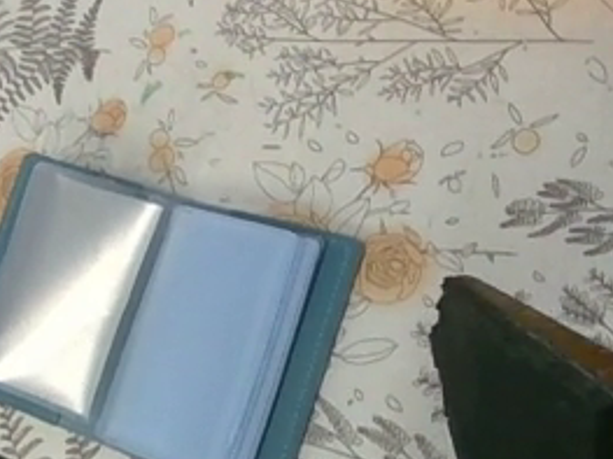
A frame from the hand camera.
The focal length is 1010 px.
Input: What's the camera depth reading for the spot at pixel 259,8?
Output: About 43.0 centimetres
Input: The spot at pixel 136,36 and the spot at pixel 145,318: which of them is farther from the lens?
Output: The spot at pixel 136,36
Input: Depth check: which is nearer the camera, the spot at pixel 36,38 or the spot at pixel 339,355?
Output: The spot at pixel 339,355
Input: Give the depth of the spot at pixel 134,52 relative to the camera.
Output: About 45.2 centimetres
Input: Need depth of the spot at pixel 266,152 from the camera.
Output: About 40.7 centimetres
